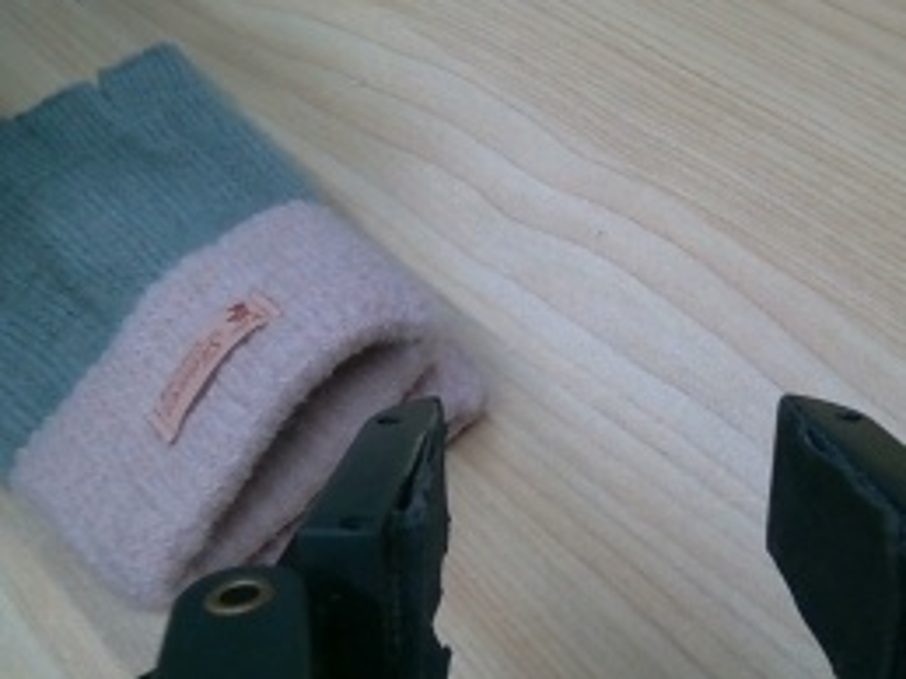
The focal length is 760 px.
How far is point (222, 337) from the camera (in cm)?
14.1
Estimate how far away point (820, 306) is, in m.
0.181
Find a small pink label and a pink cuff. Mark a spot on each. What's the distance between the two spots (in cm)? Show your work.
Small pink label: pixel (250, 313), depth: about 14.3 cm
Pink cuff: pixel (183, 509), depth: about 13.0 cm
Gap in the image plane: about 3.6 cm
Depth gap = 14.3 - 13.0 = 1.3 cm
Straight-line distance = sqrt(gap in the image plane^2 + depth gap^2) = sqrt(3.6^2 + 1.3^2) = 3.8 cm
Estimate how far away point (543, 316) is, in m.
0.185
